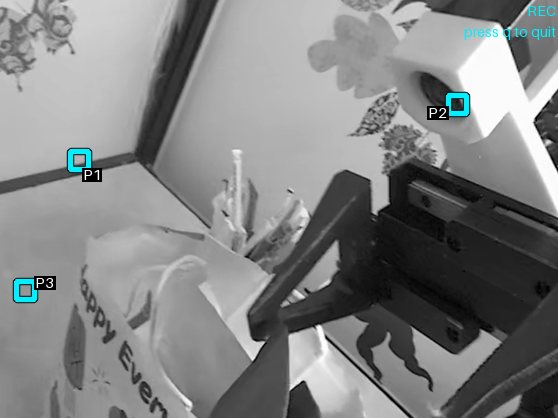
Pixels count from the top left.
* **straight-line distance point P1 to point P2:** 0.870 metres
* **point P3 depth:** 0.689 metres
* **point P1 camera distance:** 0.965 metres
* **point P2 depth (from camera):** 0.185 metres
